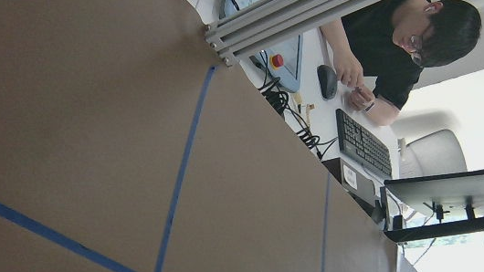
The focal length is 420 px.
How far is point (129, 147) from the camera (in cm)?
49.0
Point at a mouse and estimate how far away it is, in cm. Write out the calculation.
Location: (326, 74)
Endpoints: (325, 65), (331, 98)
Size in pixels = sqrt((331 - 325)**2 + (98 - 65)**2) = 34 px
Physical size ~ 10.0 cm
Depth = focal length * physical size / size in pixels = 420 * 10.0 / 34 = 123.5 cm
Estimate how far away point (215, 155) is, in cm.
61.8
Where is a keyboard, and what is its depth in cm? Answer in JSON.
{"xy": [359, 144], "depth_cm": 139.0}
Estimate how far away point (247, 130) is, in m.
0.702
